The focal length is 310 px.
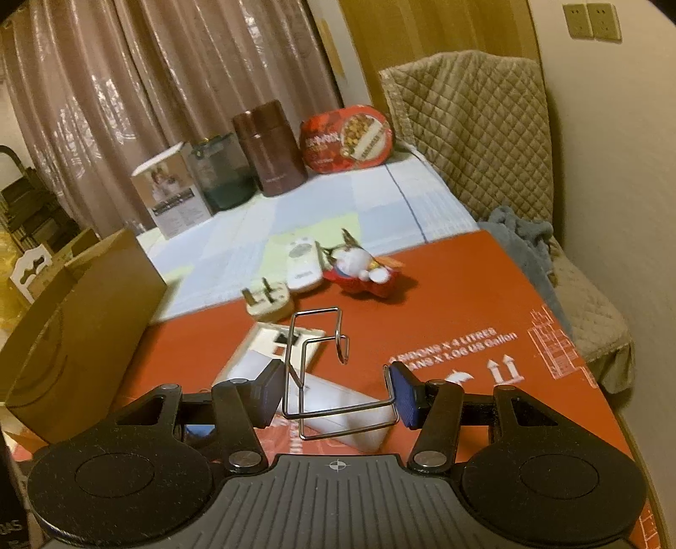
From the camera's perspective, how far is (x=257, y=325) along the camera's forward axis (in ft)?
1.10

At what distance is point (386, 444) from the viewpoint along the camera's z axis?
201 millimetres

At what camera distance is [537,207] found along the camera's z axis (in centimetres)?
71.1

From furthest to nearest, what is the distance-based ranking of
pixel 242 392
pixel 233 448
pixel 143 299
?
pixel 143 299 > pixel 242 392 > pixel 233 448

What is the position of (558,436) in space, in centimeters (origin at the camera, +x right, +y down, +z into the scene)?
(5.2, 3.4, 5.5)

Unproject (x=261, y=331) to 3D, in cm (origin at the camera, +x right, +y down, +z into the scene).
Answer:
(-8.3, 4.3, 33.4)

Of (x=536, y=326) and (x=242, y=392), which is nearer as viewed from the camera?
(x=242, y=392)

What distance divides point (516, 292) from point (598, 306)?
507mm

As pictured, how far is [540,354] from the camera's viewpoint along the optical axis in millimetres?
208

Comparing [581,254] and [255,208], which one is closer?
[255,208]

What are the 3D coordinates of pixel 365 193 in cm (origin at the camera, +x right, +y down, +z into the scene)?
(4.7, -16.7, 51.6)

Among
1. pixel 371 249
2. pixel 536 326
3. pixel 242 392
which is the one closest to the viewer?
pixel 242 392

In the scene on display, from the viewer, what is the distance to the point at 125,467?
0.05 metres

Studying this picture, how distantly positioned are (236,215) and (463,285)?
0.50 metres

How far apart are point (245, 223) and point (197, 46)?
4.228ft

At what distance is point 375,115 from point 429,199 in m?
0.24

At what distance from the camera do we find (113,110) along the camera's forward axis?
3.804 ft

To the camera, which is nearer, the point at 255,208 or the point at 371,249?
the point at 371,249

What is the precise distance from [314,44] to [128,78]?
0.97 metres

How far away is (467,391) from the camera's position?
211mm

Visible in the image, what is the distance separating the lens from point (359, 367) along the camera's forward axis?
26.2 centimetres

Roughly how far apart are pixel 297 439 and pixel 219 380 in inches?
4.46

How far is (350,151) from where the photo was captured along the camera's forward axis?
1.964ft
